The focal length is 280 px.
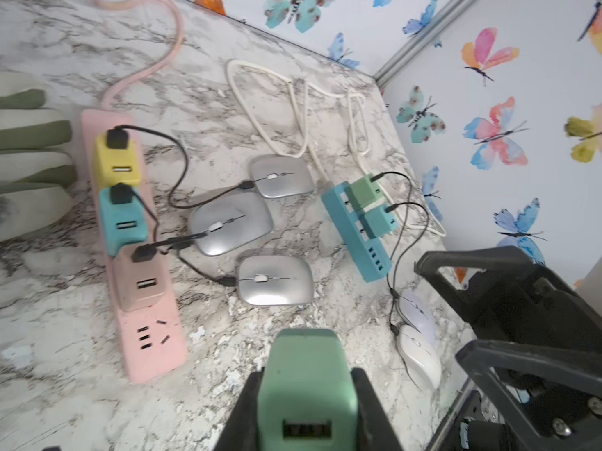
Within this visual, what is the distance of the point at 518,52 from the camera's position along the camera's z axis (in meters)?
0.611

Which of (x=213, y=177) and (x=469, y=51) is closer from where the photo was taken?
(x=213, y=177)

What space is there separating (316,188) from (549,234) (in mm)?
546

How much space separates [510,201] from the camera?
656 mm

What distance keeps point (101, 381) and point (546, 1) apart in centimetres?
93.0

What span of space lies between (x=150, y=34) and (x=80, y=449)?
415mm

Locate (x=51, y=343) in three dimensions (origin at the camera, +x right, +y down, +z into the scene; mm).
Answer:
(-189, 83, 206)

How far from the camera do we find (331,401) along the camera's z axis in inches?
2.68

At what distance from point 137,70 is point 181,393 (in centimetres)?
33.5

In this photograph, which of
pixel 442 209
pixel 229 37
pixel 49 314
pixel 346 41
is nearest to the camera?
pixel 49 314

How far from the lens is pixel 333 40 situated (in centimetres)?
63.2

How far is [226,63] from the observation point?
42.4 cm

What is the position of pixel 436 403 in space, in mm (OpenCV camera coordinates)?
(231, 285, 474)

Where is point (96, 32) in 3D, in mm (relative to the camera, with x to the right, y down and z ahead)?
(-231, -204, 308)

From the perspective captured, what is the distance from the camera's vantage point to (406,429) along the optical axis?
410 mm

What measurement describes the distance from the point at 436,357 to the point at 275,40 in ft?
1.996

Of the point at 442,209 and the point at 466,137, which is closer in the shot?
the point at 466,137

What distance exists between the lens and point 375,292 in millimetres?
470

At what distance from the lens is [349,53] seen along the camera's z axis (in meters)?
0.695

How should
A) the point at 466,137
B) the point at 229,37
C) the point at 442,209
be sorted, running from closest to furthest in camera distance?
the point at 229,37 < the point at 466,137 < the point at 442,209

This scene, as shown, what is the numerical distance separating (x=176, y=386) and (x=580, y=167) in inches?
31.15

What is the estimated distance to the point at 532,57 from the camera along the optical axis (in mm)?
596

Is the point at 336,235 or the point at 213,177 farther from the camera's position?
the point at 336,235
